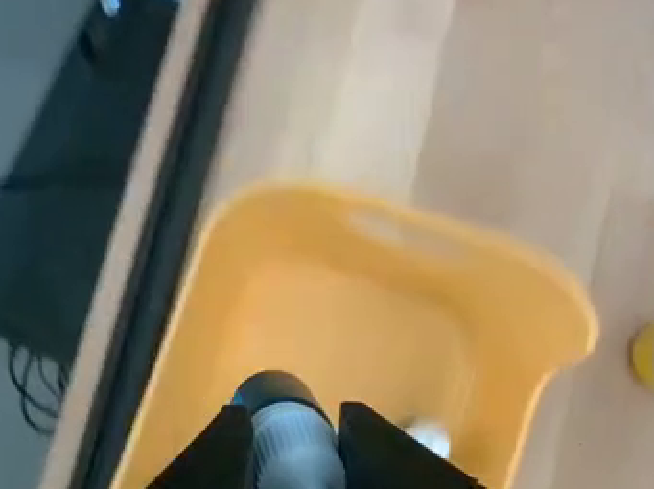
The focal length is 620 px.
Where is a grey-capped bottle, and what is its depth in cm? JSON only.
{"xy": [300, 468], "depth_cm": 9.3}
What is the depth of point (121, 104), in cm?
66.4
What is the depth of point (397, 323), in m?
0.29
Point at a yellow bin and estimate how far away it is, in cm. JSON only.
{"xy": [355, 292], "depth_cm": 29.2}
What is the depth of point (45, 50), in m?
1.23
